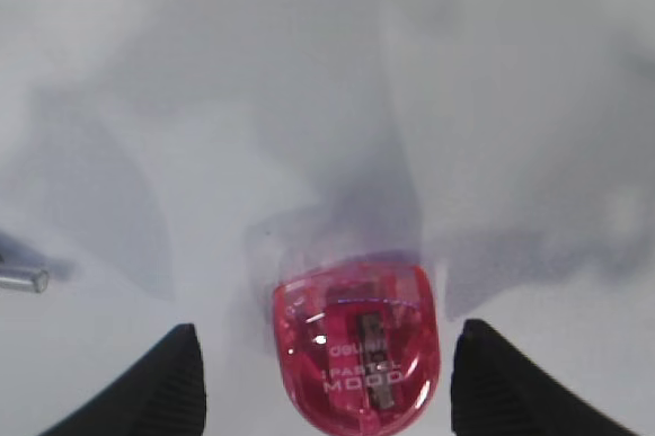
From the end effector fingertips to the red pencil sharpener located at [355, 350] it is 0.7cm.
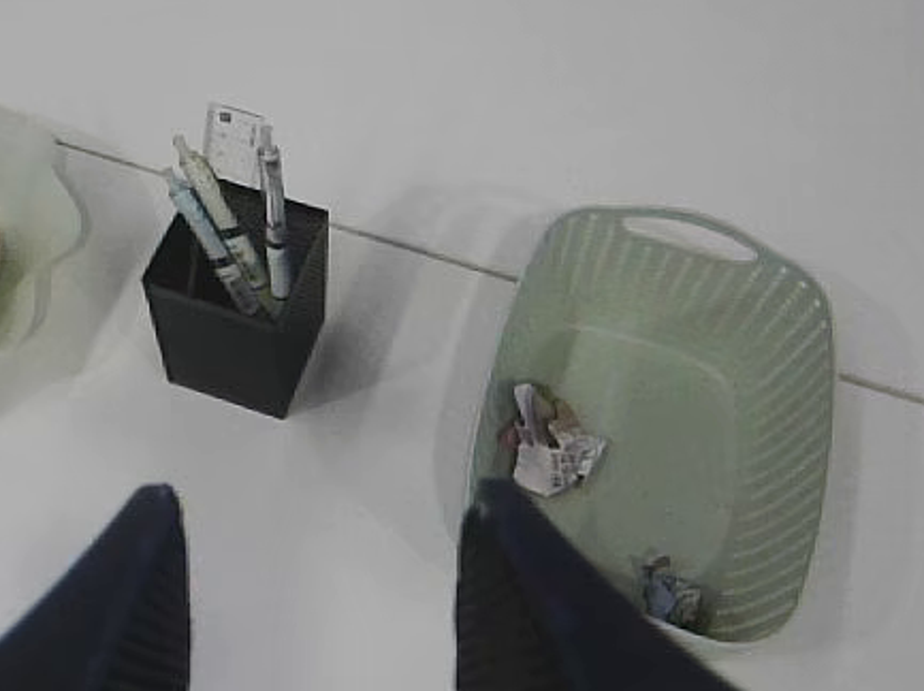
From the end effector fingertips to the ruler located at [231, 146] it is 41.7cm.
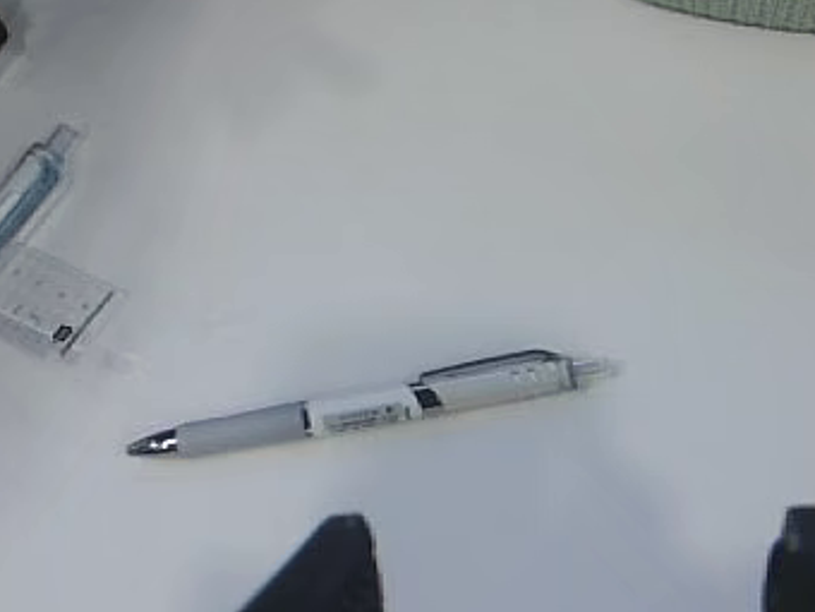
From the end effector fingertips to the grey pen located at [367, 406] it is 25.2cm.
